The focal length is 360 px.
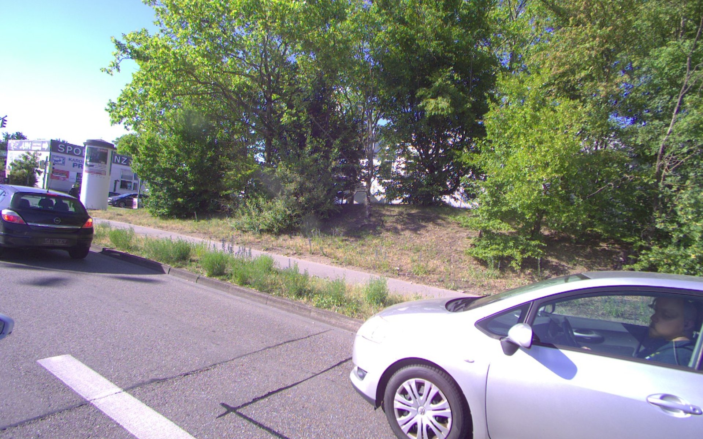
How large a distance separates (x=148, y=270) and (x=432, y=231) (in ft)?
29.2

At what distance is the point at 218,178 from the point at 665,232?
16996 millimetres

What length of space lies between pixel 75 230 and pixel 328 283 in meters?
5.49

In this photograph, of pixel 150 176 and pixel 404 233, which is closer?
pixel 404 233

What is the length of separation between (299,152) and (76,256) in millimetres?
9379

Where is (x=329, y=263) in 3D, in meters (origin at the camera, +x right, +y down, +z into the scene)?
(-0.72, 1.00, 11.08)

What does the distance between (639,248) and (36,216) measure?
13.1m

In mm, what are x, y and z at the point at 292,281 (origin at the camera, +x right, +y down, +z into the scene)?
(-1226, 1017, 7311)

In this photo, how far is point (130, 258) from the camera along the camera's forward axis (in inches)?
351

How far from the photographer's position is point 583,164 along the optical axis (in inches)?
379

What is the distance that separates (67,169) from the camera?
1859 inches

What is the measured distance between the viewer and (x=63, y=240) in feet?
24.5

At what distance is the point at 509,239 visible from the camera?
33.3 ft

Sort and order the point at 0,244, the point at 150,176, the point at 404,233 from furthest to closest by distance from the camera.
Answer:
the point at 150,176
the point at 404,233
the point at 0,244

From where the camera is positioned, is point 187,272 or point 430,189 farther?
point 430,189

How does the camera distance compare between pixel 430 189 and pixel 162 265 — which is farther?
pixel 430 189

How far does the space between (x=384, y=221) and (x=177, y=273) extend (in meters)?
8.12

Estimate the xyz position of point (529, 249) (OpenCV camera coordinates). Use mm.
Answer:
(4705, 521, 9613)

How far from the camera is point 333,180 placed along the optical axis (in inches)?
601

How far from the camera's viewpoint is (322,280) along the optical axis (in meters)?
7.86

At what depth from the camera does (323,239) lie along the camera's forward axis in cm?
1310

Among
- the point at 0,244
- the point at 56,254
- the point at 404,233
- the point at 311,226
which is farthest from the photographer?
the point at 311,226

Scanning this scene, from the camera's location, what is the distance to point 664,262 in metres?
7.88
